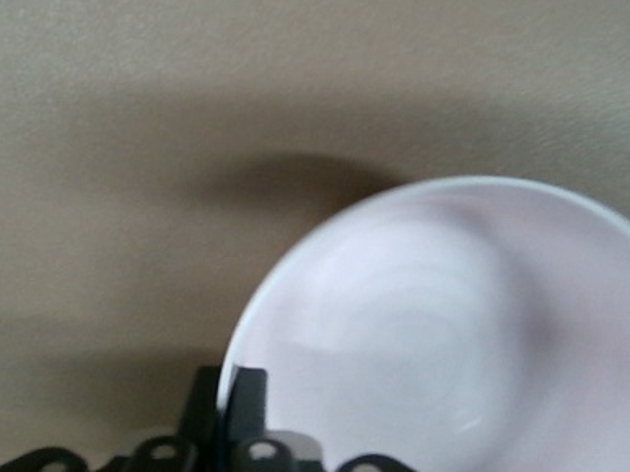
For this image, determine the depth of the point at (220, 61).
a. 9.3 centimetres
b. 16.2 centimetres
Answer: b.
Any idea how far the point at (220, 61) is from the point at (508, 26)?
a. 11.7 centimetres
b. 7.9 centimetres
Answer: b.
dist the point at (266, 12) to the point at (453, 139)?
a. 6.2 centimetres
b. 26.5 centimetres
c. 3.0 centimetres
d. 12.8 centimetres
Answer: a.
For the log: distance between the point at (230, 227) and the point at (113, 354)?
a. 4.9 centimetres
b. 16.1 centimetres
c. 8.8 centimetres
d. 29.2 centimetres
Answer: a.
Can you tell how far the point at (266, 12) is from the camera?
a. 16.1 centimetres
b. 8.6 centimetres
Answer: a.
